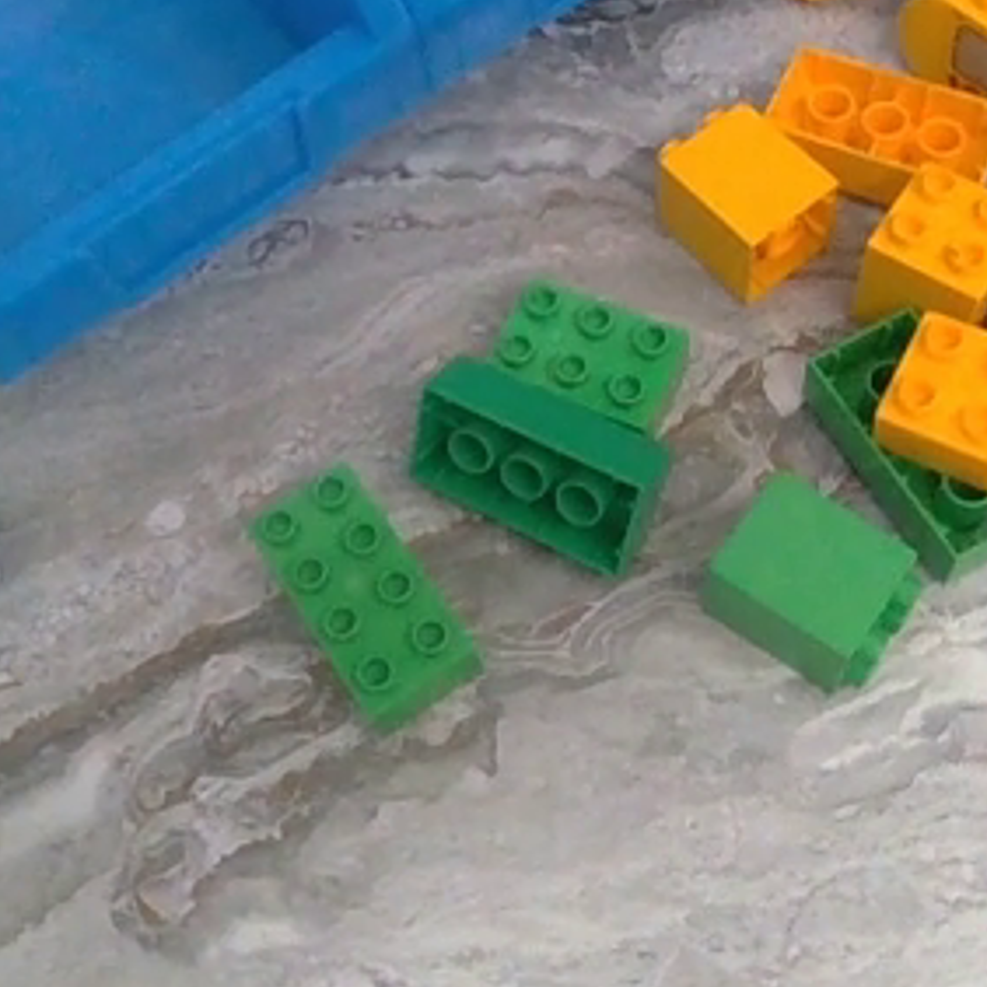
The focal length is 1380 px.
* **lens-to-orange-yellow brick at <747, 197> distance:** 37.2 centimetres
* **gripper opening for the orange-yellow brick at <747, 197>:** 5.0 centimetres
